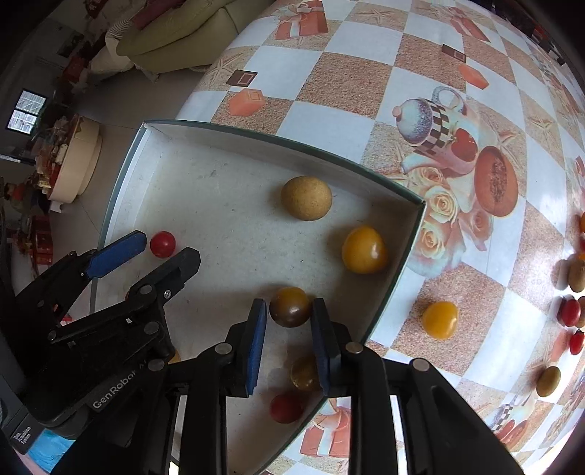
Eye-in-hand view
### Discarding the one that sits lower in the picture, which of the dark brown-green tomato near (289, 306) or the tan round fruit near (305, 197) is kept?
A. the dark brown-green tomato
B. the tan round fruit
B

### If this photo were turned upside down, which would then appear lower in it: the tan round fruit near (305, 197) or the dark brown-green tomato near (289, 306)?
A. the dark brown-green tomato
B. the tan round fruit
B

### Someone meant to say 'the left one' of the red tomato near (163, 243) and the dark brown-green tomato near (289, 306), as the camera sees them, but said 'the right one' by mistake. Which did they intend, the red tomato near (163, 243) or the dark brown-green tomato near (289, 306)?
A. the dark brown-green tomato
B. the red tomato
B

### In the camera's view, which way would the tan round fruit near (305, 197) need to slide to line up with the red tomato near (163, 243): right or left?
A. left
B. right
A

